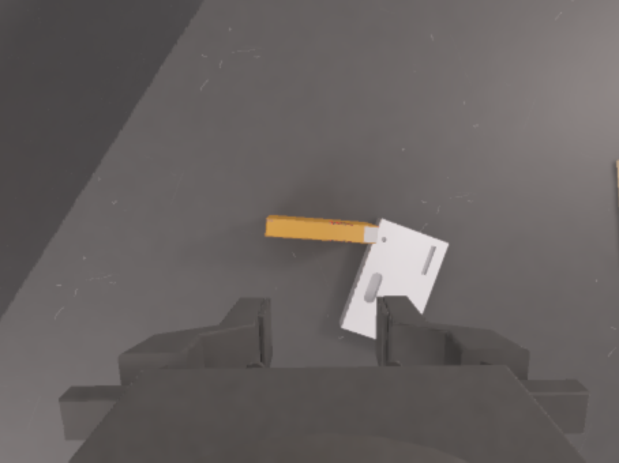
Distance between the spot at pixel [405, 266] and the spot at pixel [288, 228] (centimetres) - 9.9 centimetres
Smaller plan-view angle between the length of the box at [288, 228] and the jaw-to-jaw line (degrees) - 5°
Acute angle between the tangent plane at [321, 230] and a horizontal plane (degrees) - 1°
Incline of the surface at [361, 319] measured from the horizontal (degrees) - 0°
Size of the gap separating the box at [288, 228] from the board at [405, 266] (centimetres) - 0.5 centimetres
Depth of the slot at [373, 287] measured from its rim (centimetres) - 0.6 centimetres
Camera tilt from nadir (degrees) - 6°
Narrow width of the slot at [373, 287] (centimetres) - 0.9 centimetres
